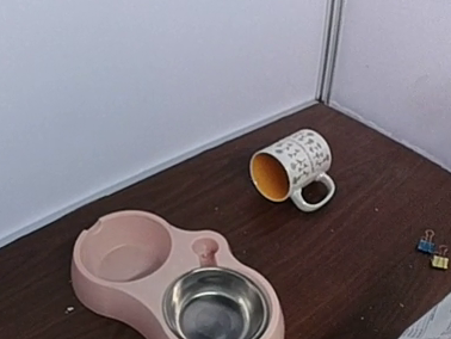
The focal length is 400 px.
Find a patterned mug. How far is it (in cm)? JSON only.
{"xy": [296, 161], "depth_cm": 59.9}
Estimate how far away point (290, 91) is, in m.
0.880
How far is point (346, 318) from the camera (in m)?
0.477
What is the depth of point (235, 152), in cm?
76.3
